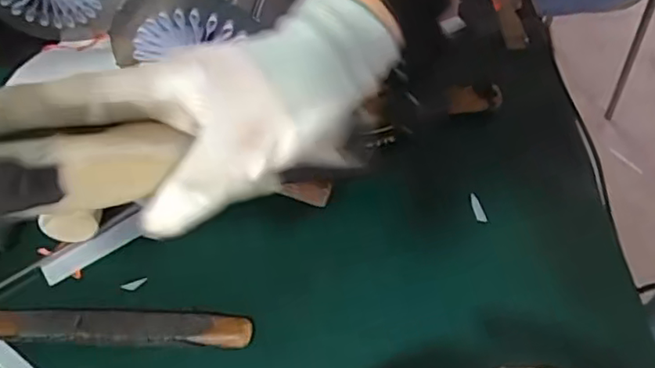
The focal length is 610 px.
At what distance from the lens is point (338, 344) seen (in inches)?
19.05

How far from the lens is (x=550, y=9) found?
1.15m

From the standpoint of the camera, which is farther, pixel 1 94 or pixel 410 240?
pixel 410 240

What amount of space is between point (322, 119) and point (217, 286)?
0.27 m

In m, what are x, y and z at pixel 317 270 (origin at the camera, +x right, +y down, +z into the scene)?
(-0.009, 0.074, 0.519)

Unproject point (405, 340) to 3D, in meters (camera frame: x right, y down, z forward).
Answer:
(0.063, 0.125, 0.492)

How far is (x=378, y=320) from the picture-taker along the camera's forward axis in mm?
500

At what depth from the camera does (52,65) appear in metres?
0.62

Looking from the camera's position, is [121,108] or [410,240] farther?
[410,240]

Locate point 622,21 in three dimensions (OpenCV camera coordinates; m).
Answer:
(0.727, -0.401, 1.496)

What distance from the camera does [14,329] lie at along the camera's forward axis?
475mm

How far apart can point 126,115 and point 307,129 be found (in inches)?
3.04

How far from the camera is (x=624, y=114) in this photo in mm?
1732

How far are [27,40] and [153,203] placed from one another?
0.52 meters

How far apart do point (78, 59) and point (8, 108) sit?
458mm

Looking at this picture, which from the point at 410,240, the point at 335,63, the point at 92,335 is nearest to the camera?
the point at 335,63

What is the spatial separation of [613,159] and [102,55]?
1346 mm

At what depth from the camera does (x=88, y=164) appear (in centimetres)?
23.3

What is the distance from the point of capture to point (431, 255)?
538mm

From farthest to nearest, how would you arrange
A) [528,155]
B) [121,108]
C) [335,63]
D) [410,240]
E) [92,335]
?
[528,155] → [410,240] → [92,335] → [335,63] → [121,108]

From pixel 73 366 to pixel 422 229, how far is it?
1.004 ft

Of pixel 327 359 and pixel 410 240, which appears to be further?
pixel 410 240

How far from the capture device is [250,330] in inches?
18.82
